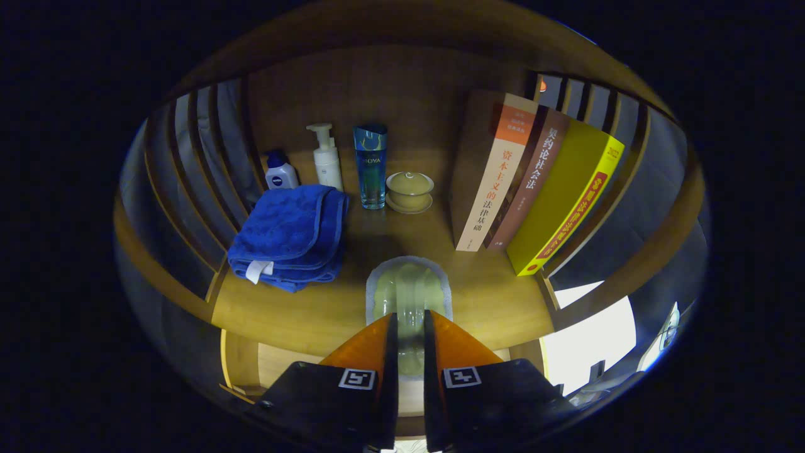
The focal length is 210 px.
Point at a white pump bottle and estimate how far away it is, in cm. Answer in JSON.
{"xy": [325, 155], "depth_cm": 31.1}
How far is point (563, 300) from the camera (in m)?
0.253
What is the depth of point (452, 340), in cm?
9.5
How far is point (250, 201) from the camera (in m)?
0.326
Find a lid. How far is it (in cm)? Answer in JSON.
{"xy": [409, 183], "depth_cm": 34.3}
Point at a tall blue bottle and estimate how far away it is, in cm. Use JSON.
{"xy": [370, 134], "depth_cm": 26.4}
